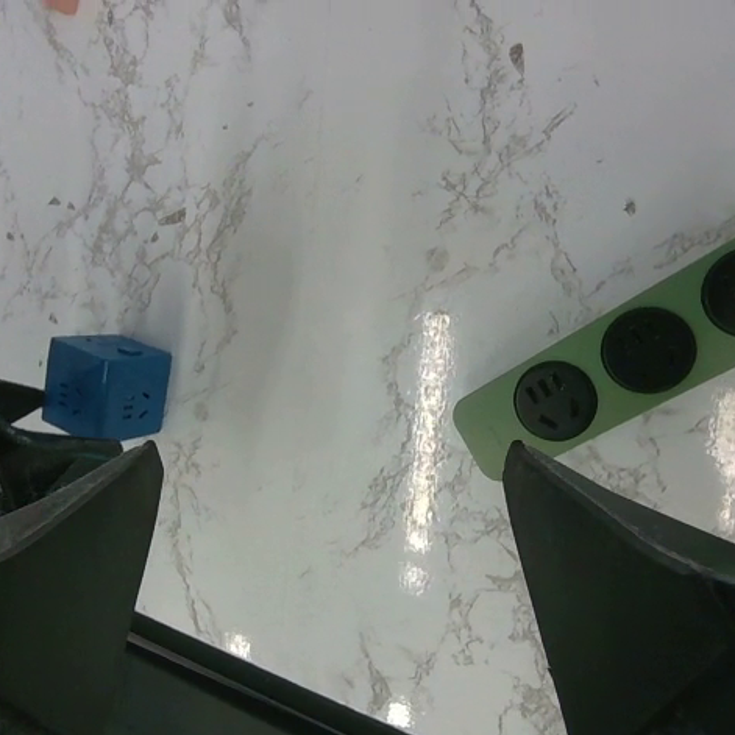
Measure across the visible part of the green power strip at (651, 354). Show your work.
True size ≈ 4.5 cm
Opposite edges: (623, 304), (676, 396)
Size in the image = sqrt((676 - 623)^2 + (396 - 304)^2) = 106 px
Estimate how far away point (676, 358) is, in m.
0.254
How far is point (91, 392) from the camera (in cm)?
38.7
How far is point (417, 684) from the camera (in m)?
0.359
